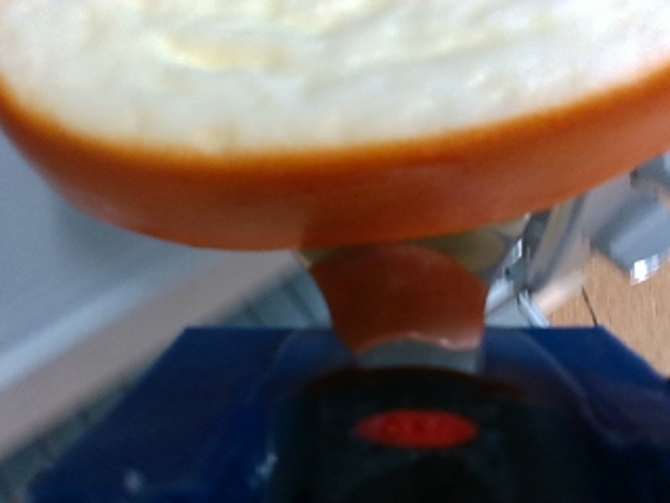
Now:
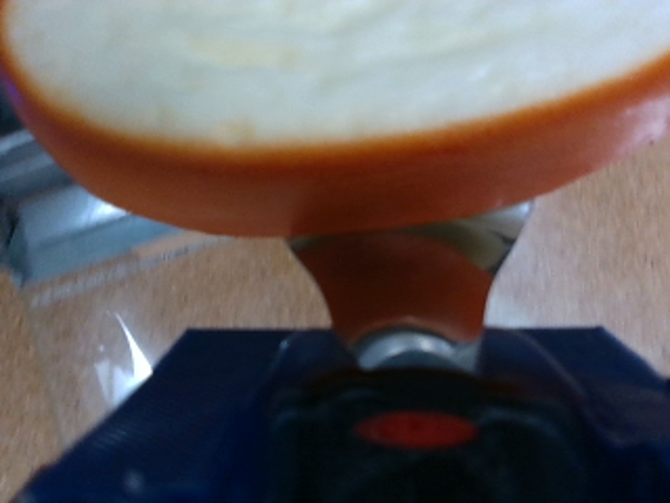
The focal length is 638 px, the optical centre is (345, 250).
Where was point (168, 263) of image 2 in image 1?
out of view
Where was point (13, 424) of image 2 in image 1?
out of view
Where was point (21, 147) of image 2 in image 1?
out of view
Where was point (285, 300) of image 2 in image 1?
out of view
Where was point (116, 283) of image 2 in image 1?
out of view
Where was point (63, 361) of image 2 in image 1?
out of view
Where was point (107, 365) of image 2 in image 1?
out of view
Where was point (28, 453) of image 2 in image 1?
out of view
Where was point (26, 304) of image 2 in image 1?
out of view
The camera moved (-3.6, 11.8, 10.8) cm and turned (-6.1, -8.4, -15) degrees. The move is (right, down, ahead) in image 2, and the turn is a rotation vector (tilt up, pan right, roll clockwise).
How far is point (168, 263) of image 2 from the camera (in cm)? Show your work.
Same point in image 1: out of view, so can't triangulate
Depth ~ 25.8 cm
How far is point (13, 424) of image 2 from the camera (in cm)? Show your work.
Same point in image 1: out of view, so can't triangulate
Depth ~ 24.7 cm
